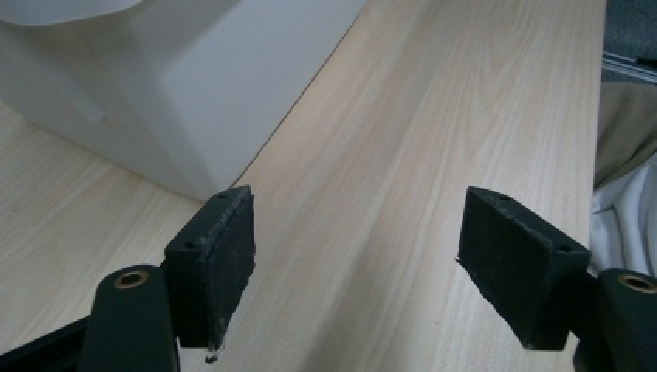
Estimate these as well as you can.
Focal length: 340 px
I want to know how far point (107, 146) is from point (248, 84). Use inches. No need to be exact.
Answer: 3 inches
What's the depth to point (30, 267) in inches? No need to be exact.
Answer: 7 inches
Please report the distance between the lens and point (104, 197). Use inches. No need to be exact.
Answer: 7 inches
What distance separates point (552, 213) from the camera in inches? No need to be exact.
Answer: 7 inches
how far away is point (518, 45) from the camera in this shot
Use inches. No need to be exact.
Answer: 10 inches
